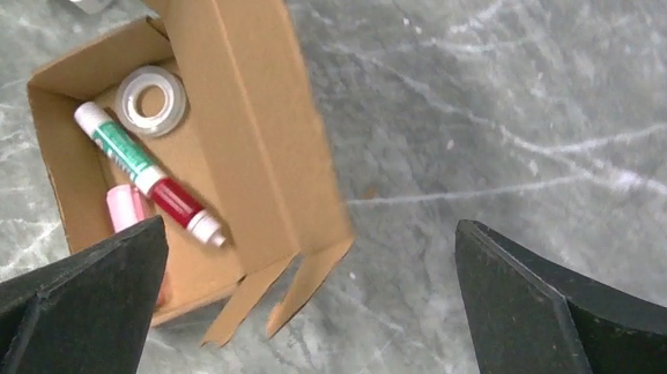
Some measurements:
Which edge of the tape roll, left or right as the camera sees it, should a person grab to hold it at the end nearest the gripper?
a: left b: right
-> b
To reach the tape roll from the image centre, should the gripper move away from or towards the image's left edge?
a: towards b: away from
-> a
